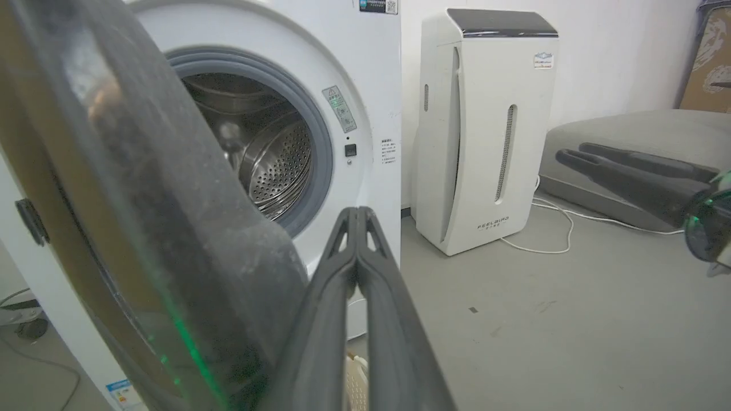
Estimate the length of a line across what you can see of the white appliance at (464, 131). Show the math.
Actual size ≈ 40.7 cm
Endpoints: (418, 129), (544, 137)
Size in pixels = sqrt((544 - 418)^2 + (137 - 129)^2) = 126 px
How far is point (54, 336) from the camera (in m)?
0.708
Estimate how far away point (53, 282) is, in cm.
38.3
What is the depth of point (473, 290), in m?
0.826
